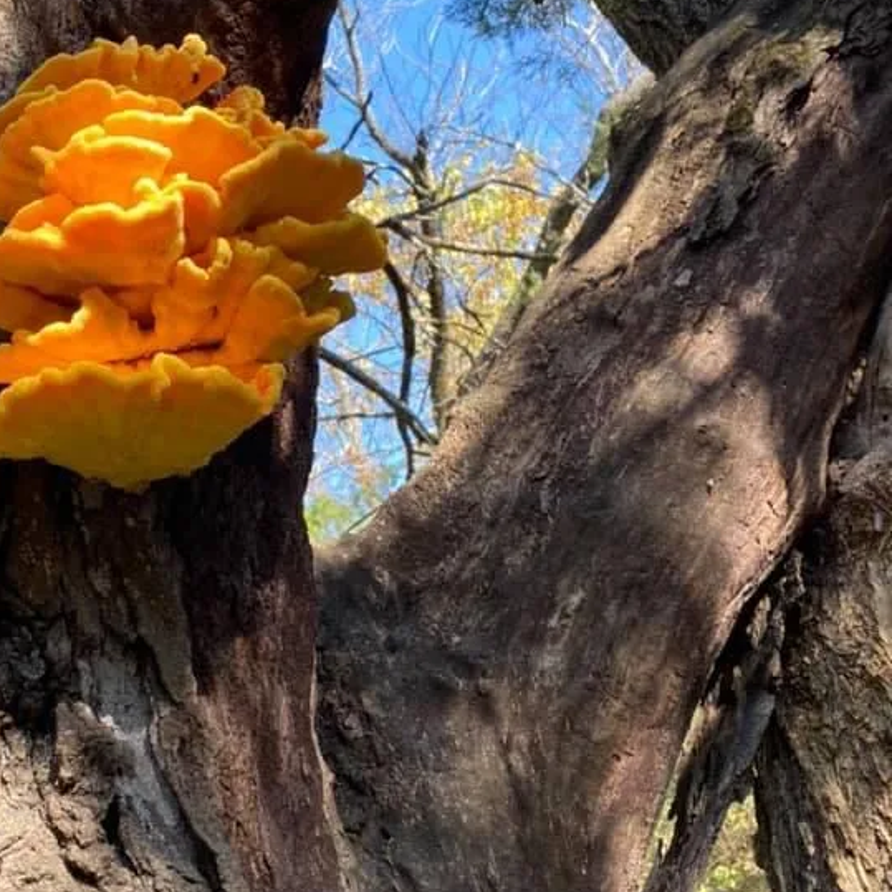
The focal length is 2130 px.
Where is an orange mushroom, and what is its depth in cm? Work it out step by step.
Position in the image: (148, 265)
Edges: (58, 464), (220, 67)
Apparent span = √((220 - 58)² + (464 - 67)²) = 429 px
Real span ≈ 28.0 cm
Distance = focal length × real span / apparent span = 2130 × 28.0 / 429 = 139.0 cm
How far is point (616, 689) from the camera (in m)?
1.595
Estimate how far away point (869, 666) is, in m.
1.691
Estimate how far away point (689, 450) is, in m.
1.664
